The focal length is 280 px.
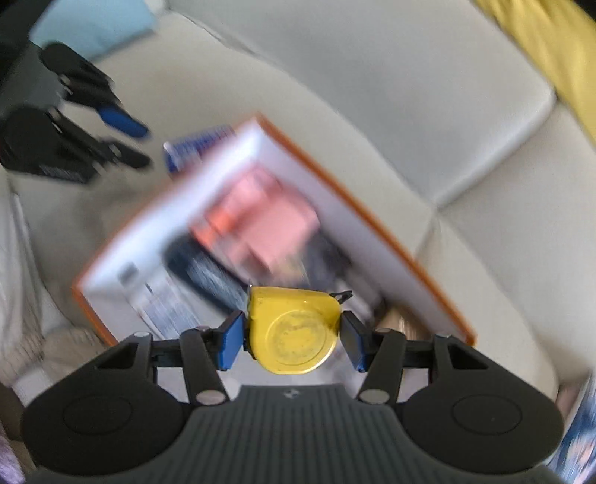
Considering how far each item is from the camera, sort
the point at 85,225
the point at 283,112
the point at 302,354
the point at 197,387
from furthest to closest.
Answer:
the point at 283,112 > the point at 85,225 > the point at 302,354 > the point at 197,387

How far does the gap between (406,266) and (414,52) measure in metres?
0.35

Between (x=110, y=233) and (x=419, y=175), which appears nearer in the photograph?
(x=110, y=233)

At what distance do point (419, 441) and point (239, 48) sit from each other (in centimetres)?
57.3

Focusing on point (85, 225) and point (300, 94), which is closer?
point (85, 225)

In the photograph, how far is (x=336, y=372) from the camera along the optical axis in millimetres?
300

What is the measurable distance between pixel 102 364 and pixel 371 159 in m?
0.42

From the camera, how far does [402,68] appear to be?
354 millimetres

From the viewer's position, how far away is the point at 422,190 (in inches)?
16.89

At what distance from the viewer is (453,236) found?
0.42 m

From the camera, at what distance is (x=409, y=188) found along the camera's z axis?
0.42m

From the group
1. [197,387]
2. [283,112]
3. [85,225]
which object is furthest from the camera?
[283,112]

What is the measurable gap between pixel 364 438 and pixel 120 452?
4.9 centimetres

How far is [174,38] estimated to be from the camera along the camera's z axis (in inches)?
14.20

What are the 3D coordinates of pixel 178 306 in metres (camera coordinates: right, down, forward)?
(-0.129, 0.051, 0.265)

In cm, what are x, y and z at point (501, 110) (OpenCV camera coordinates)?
(29.8, -22.1, 29.1)

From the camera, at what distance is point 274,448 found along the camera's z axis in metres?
0.04

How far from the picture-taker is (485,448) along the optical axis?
36 millimetres

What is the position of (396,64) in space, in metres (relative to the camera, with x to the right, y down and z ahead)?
(0.154, -0.317, 0.356)

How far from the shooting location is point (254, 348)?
0.12 meters

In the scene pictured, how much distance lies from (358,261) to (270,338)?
0.699 ft

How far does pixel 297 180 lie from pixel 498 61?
1.199 feet

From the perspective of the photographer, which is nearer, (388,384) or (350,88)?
(388,384)
